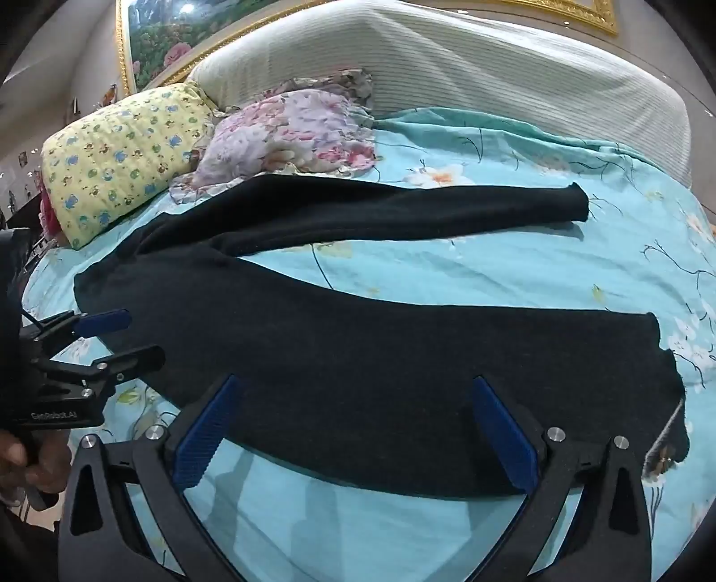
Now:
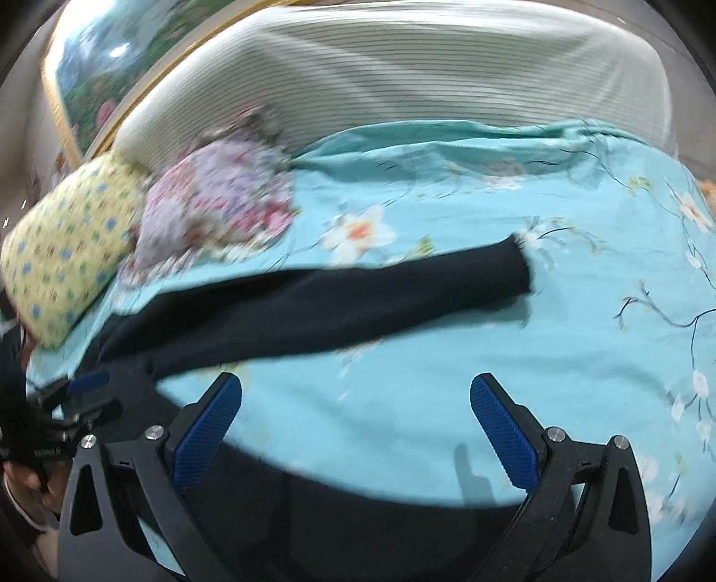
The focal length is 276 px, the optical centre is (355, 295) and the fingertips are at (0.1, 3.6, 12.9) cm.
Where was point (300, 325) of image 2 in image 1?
[404, 216]
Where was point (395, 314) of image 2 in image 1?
[490, 214]
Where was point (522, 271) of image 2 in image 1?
[580, 200]
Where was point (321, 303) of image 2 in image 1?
[423, 205]
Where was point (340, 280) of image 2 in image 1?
[439, 192]
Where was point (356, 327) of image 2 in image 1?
[459, 219]
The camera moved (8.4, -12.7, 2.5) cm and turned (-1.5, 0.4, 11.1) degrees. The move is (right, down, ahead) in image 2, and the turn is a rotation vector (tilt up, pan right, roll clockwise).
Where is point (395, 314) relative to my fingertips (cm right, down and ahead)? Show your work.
Match in image 1: (490, 214)
Lens distortion: too large to triangulate
Depth by eye ≈ 21.7 cm
Right of the camera = (x - centre x) · depth / focal length = (395 - 355) · 21.7 / 276 = 3.1 cm
Down from the camera = (y - centre y) · depth / focal length = (314 - 295) · 21.7 / 276 = 1.5 cm
From the fingertips = (right, down, depth) - fingertips = (3.1, 1.5, 21.7) - (0.1, 3.6, 12.9) = (3.0, -2.1, 8.8) cm
Would the fingertips close on that exact spot? no
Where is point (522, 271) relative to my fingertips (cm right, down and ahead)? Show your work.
Match in image 1: (580, 200)
Lens distortion: too large to triangulate
Depth by eye ≈ 17.0 cm
Right of the camera ≈ 11.9 cm
Down from the camera ≈ -1.6 cm
From the fingertips = (right, down, depth) - fingertips = (11.9, -1.6, 17.0) - (0.1, 3.6, 12.9) = (11.8, -5.2, 4.1) cm
Would the fingertips close on that exact spot? no
